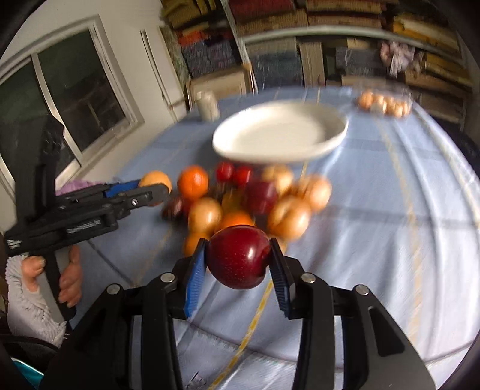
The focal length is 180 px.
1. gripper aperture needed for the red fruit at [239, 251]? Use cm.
3.6 cm.
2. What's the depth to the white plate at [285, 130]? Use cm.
36.0 cm.
